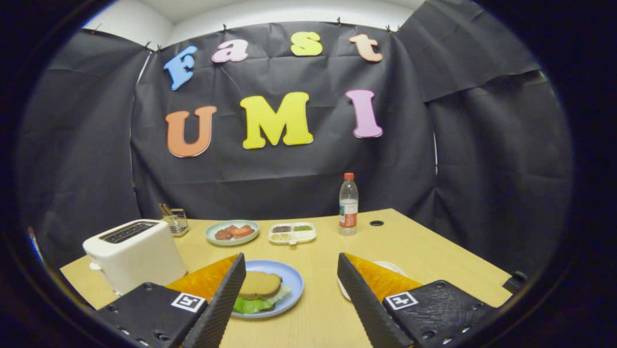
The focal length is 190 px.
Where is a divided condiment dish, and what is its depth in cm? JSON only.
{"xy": [293, 232], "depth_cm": 61.8}
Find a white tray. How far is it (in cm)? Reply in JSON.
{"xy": [392, 265], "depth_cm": 34.3}
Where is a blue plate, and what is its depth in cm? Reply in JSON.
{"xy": [295, 285], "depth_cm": 30.9}
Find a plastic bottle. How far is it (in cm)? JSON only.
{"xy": [348, 205], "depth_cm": 56.2}
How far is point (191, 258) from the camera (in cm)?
41.6
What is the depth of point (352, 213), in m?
0.562
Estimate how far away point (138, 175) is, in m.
0.828
